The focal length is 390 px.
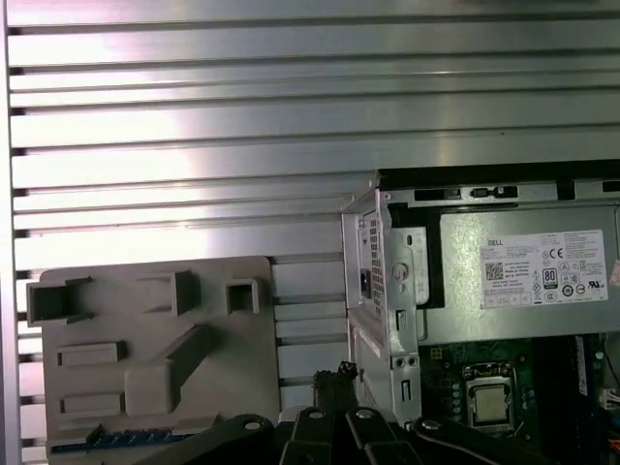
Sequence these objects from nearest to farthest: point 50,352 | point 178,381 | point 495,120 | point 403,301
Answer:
point 403,301 < point 178,381 < point 50,352 < point 495,120

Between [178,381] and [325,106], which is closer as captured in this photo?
[178,381]

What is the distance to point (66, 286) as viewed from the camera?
358 millimetres

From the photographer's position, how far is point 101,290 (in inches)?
14.18

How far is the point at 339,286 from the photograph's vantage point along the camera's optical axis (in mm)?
376

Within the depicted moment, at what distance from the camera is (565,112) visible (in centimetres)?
39.4

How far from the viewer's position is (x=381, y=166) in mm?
382

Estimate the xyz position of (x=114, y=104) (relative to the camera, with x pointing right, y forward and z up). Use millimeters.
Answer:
(-190, 373, 131)

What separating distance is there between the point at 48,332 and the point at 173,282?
143mm

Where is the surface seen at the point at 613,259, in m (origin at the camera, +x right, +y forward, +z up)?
(0.184, 0.229, -0.013)

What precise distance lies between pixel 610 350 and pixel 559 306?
238mm

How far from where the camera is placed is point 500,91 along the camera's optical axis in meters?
0.391

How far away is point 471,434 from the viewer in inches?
4.17

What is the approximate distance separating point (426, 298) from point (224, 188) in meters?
0.234

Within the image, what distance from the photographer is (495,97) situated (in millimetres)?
391

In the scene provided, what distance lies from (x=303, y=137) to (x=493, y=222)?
0.693 feet

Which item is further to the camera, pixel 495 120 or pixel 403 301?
pixel 495 120

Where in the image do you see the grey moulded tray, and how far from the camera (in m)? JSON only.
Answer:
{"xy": [146, 321], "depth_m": 0.360}
